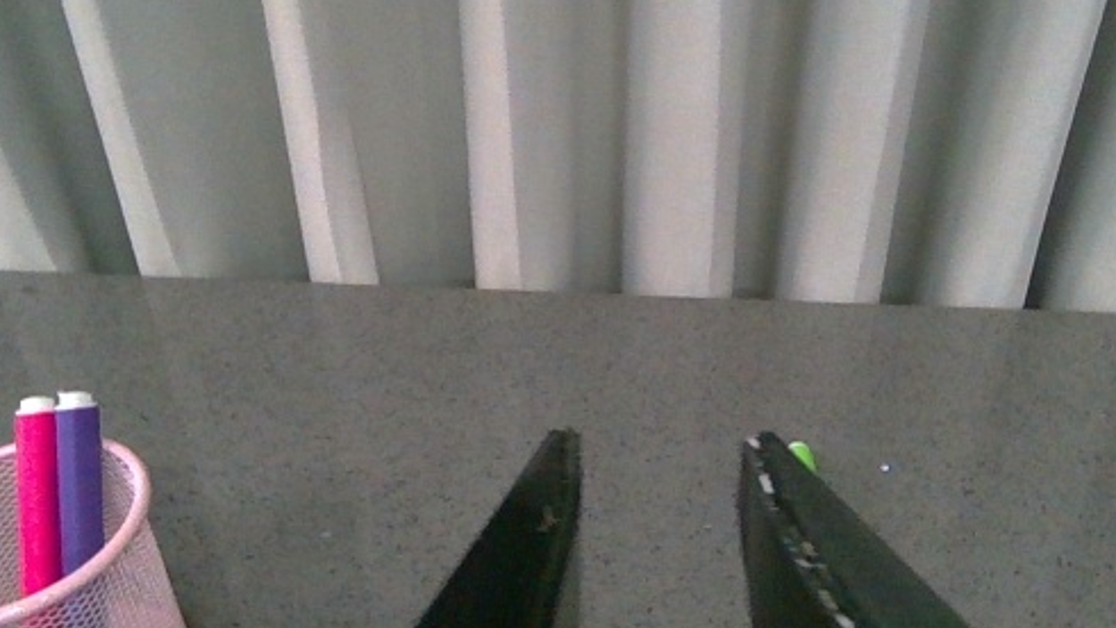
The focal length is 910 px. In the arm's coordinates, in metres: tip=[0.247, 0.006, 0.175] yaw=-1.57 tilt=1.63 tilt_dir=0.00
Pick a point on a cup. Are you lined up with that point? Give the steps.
Cup: pixel (35, 622)
Going straight down, the gripper lands: below the image
Error right in the image ≈ -0.187 m
Error up in the image ≈ 0.128 m
Image right, in the arm's axes = (cos(yaw), sin(yaw)) = (cos(-1.57), sin(-1.57)) = (0.001, -1.000)
Image up, in the arm's axes = (-sin(yaw), cos(yaw)) = (1.000, 0.001)
Move = error right × image right + error up × image up = -0.187 × (0.001, -1.000) + 0.128 × (1.000, 0.001) = (0.128, 0.187) m
New position = tip + move = (0.247, 0.006) + (0.128, 0.187) = (0.375, 0.193) m
Length of the move = √(0.128² + 0.187²) = 0.227 m
Lined up (within 0.02 m)? 0.227 ≥ 0.02, so no
